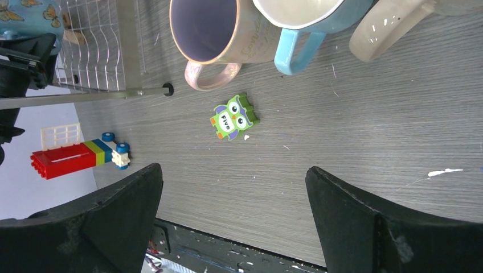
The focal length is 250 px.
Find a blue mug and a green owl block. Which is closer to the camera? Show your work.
Blue mug: pixel (317, 17), depth ≈ 18.4 cm
Green owl block: pixel (233, 119), depth ≈ 35.3 cm
Comparison: 18.4 < 35.3
Closer: blue mug
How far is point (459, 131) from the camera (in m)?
0.225
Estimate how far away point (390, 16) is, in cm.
13.6
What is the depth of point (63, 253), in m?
0.064
